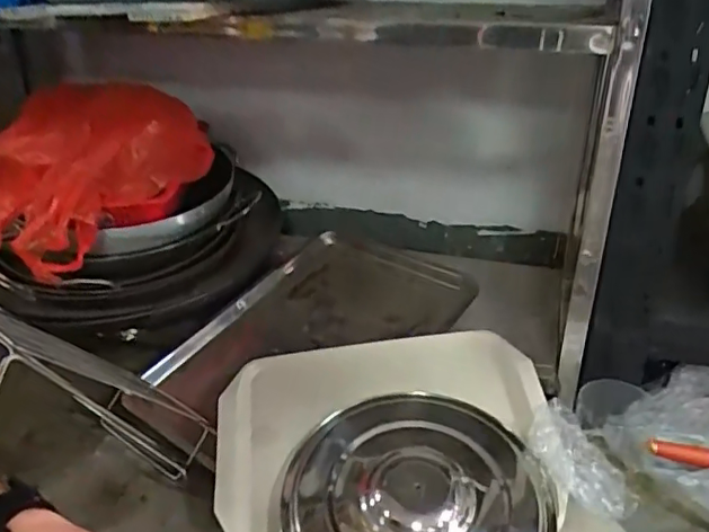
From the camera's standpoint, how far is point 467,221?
1317mm

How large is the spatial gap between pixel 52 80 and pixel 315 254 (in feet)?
2.28

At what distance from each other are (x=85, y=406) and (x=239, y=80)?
714mm

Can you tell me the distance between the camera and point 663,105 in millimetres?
738

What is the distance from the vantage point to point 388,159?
1281 millimetres

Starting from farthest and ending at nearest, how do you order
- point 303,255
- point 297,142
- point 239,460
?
point 297,142 → point 303,255 → point 239,460

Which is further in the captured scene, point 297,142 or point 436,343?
point 297,142

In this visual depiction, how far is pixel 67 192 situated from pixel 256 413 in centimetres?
39.9

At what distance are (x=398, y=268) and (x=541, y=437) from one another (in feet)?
1.32

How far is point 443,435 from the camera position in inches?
31.52

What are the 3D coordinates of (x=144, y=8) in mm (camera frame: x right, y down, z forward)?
(-232, -286, 713)

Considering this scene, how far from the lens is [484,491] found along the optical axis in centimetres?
76.9

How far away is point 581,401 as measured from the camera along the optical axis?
83.2cm

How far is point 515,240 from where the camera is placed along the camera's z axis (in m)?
1.31

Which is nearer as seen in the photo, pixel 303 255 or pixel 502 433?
pixel 502 433

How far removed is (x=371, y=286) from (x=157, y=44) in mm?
704

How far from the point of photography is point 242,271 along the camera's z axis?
1075mm

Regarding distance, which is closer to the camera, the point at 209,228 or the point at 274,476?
the point at 274,476

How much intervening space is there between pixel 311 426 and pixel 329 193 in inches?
25.10

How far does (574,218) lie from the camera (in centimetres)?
135.4

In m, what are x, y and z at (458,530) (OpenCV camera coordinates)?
(0.119, 0.304, 0.731)

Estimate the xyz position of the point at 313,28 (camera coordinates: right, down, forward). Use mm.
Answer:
(-54, -318, 857)

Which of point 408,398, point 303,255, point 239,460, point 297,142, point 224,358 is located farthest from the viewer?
point 297,142
